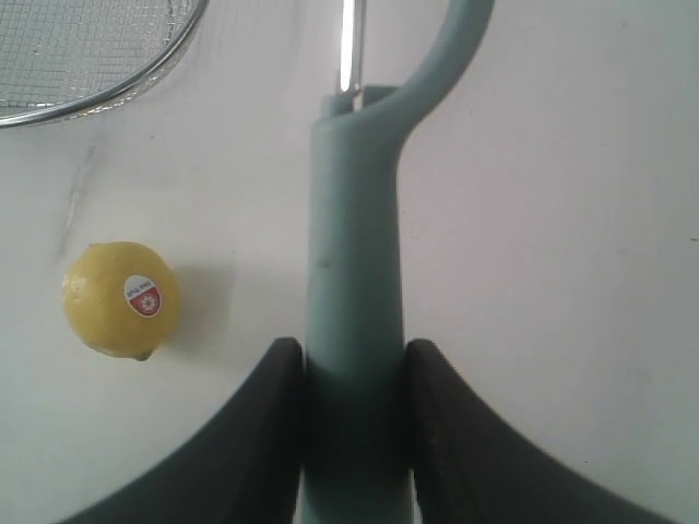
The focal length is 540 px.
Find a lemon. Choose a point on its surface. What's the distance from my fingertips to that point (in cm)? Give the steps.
Where the fingertips would meet: pixel (355, 389), depth ≈ 12.0 cm
Lemon: pixel (120, 288), depth ≈ 27.7 cm
Forward = object depth − fingertip depth = 27.7 − 12.0 = 15.7 cm
Right of the fingertips ≈ -11.8 cm
Down from the fingertips ≈ -0.8 cm
Straight-line distance = √(forward² + right² + down²) = √(15.7² + (-11.8)² + (-0.8)²) = 19.7 cm
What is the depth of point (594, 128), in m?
0.34
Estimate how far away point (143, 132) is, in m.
0.36
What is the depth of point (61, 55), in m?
0.37
